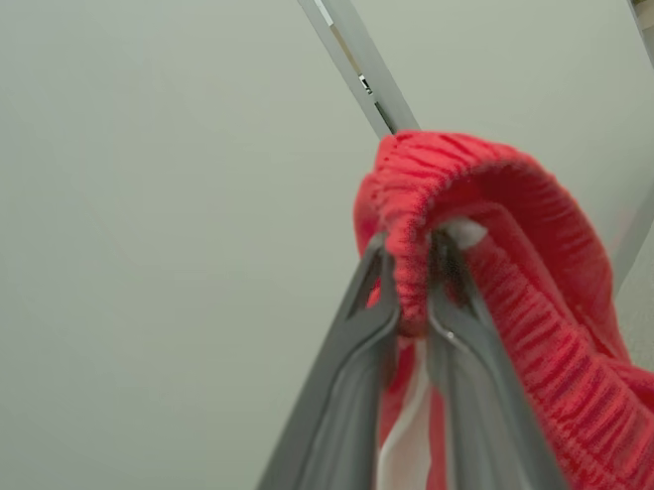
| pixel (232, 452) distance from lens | 575 mm |
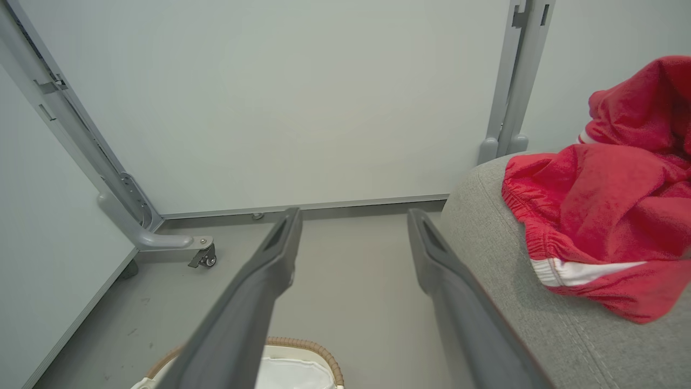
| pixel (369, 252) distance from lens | 695 mm |
